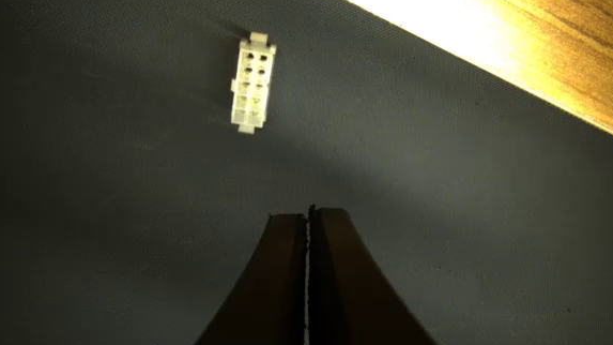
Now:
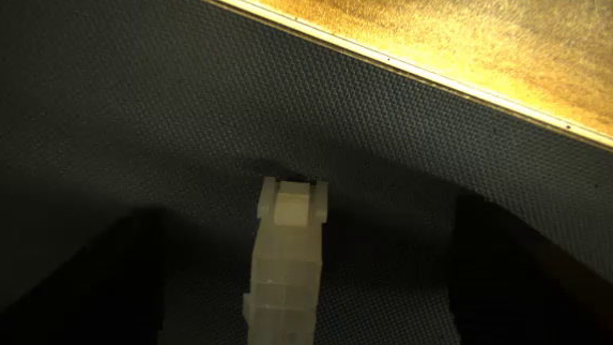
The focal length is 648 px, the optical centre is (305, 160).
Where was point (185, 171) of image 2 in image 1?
[178, 21]
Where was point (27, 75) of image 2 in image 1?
out of view
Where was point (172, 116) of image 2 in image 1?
out of view
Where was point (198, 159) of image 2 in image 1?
[187, 14]
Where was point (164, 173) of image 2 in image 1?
[164, 21]
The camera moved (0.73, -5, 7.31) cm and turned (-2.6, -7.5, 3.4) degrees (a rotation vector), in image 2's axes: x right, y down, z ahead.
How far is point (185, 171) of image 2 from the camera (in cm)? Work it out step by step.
Same point in image 1: (178, 21)
Lens distortion: small
Corrected for the turn = (178, 21) rotated by (2.6, 7.5, -3.4) degrees = (255, -2)
Disparity in y = -2 - 171 = -173 px
Pixels from centre = -2 - 160 = -162 px
Depth = (focal length × move down - pixels from centre × move ahead) / disparity = (648 × (-5) - (-162) × 7.31) / (-173) = (-3240 - (-1184.22)) / (-173) = -2055.78 / (-173) = 11.9 cm
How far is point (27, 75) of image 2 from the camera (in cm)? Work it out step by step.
Same point in image 1: out of view, so can't triangulate
Depth ≈ 11.4 cm
